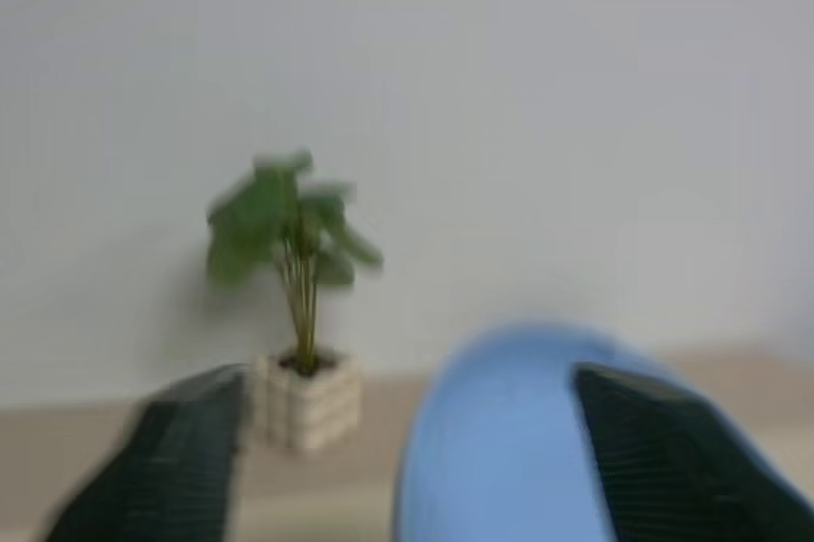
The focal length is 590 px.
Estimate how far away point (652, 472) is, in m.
0.077
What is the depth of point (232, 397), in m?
0.093
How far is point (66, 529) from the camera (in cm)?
6.4
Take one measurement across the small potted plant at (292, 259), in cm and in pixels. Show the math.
Actual size ≈ 27.9 cm
Edges: (265, 159), (341, 436)
Size in pixels = sqrt((341 - 265)^2 + (436 - 159)^2) = 287 px
